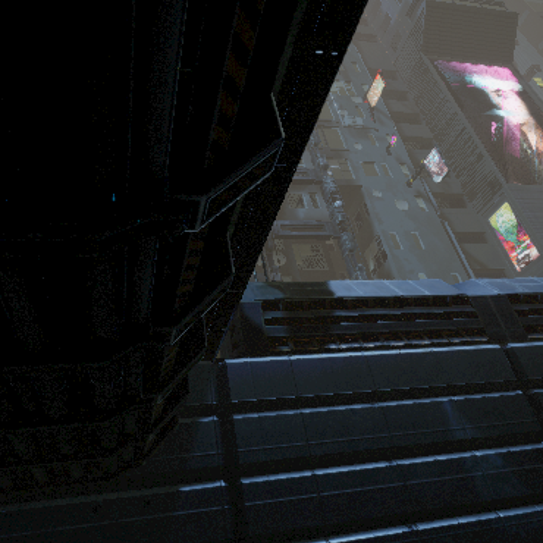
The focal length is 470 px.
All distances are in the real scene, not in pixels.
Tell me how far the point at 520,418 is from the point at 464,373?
3.89ft

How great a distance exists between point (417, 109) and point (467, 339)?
113 feet

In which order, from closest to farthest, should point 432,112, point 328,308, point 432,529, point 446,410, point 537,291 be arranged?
point 432,529, point 446,410, point 328,308, point 537,291, point 432,112

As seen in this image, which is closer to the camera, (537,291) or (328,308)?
(328,308)

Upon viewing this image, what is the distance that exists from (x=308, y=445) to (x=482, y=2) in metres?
46.7

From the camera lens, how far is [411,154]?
36.6 meters

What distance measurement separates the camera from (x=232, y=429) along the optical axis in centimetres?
775

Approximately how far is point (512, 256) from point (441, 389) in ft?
219

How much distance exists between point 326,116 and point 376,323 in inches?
1076

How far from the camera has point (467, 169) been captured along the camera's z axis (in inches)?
1386

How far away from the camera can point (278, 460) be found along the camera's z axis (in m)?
7.68

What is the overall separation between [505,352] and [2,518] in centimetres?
944

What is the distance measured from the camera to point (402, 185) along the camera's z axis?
105ft

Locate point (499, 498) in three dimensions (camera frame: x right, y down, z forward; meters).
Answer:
(3.71, 3.70, 8.36)

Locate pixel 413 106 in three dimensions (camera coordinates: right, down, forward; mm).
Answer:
(12025, -14225, 40501)

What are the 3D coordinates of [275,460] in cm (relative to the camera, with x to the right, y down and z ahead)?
(3, 295, 766)

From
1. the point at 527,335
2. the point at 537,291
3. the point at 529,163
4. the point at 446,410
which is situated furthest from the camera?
the point at 529,163

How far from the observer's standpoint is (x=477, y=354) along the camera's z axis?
9.85 m

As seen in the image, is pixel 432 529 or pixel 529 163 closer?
pixel 432 529

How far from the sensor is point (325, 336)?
10.00 meters

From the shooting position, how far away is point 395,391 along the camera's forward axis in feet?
29.3

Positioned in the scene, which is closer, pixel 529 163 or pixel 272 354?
pixel 272 354

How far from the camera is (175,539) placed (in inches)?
264
